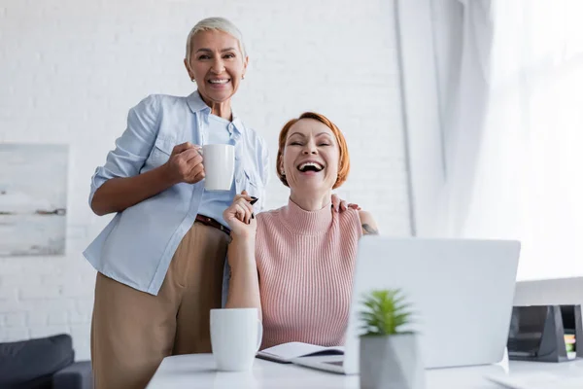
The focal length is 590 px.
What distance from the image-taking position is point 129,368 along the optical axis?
1432mm

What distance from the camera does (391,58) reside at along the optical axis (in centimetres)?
375

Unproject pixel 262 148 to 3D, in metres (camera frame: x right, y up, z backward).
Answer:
(-0.09, 0.14, -1.83)

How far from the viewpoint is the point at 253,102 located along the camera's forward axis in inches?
139

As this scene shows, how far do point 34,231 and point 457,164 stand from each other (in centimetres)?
241

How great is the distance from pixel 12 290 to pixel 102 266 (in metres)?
1.91

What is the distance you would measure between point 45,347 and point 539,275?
2.40 meters

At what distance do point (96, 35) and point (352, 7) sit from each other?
157 cm

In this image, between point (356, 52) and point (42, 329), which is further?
point (356, 52)

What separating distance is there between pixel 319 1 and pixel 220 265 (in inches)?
102

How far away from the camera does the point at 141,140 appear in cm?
161

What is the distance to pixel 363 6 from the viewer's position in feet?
12.4

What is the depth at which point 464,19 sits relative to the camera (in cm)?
360

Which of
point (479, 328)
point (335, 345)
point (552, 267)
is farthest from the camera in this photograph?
point (552, 267)

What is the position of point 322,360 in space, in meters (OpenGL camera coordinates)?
(0.05, -0.27, -0.95)

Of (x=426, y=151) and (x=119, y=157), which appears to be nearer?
(x=119, y=157)

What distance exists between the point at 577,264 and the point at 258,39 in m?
2.15

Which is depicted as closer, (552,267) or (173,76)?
(552,267)

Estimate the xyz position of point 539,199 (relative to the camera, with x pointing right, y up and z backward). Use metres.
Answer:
(1.17, -0.03, -2.79)

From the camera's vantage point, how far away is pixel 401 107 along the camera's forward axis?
372 cm

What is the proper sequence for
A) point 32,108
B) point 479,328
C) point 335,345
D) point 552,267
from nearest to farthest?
point 479,328 → point 335,345 → point 552,267 → point 32,108

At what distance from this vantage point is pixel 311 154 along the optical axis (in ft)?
5.47

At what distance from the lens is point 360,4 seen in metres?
3.77
